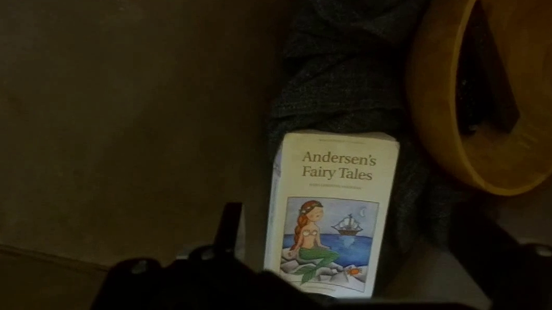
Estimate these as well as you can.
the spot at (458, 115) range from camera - 20.0 in
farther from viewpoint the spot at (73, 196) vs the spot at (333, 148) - the spot at (333, 148)
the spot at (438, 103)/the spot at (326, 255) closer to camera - the spot at (438, 103)
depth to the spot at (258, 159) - 17.0 in
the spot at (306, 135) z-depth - 15.8 in
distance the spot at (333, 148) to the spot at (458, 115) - 8.2 in
